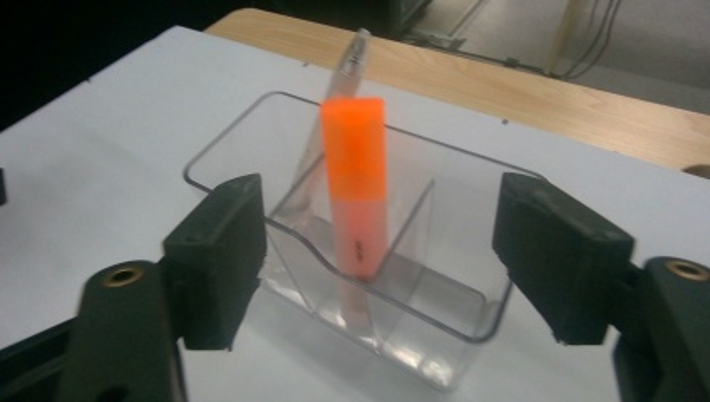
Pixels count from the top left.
- z offset pixel (605, 170) from pixel (392, 253): 11.8 centimetres.
- sensor-to-pixel (434, 324) distance: 11.4 centimetres.
- pixel (345, 61) camera distance: 13.6 centimetres.
- depth to pixel (305, 362): 19.4 centimetres.
- dist pixel (434, 324) to pixel (205, 41): 42.0 centimetres.
- depth reading for pixel (700, 250): 21.4 centimetres.
